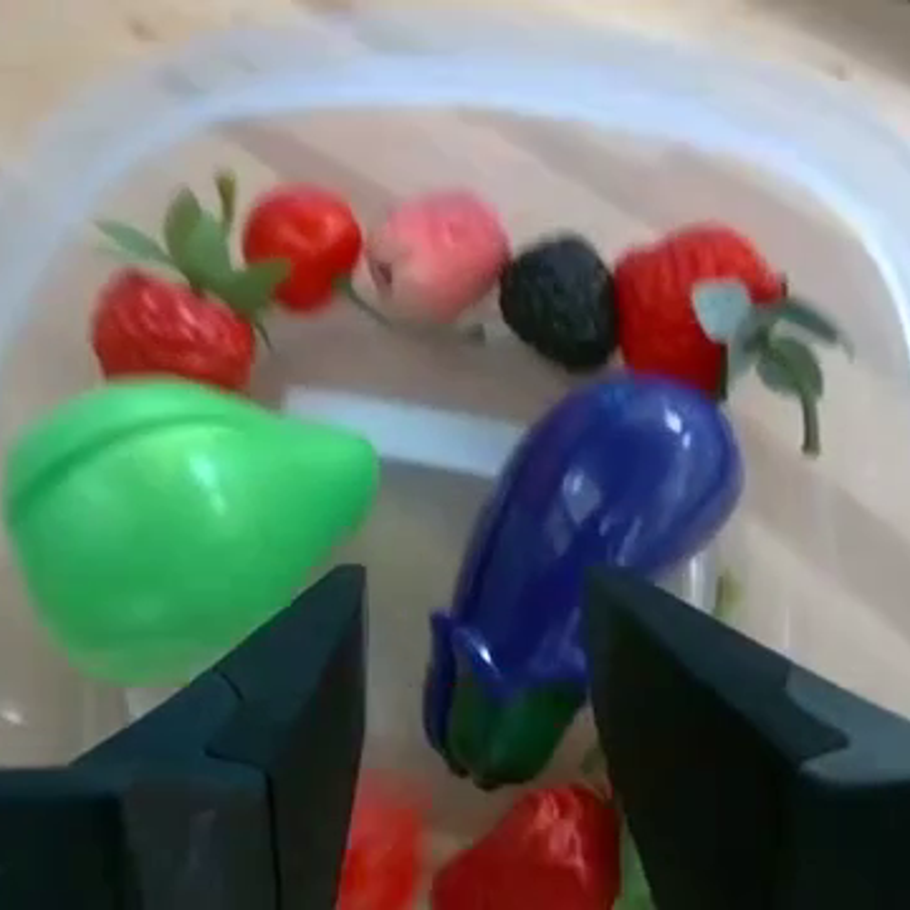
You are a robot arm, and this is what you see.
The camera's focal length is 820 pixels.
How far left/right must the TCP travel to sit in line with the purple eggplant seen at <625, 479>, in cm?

Probably 2.3 cm right.

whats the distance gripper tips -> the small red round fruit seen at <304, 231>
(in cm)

I'd put it at 9.2 cm.

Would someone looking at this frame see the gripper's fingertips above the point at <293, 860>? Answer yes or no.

Yes.

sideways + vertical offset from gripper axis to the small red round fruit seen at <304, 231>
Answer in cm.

Move 3.1 cm left and 4.1 cm up.

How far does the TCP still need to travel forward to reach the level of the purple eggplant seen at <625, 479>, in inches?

I'd say 0.8 in.

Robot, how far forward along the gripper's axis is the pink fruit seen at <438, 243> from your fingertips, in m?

Something like 0.072 m.

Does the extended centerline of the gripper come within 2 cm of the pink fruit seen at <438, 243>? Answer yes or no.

No

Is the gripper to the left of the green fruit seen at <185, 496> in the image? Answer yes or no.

No

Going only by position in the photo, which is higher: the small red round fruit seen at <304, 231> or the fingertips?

In the photo, the small red round fruit seen at <304, 231> appears higher than the fingertips.

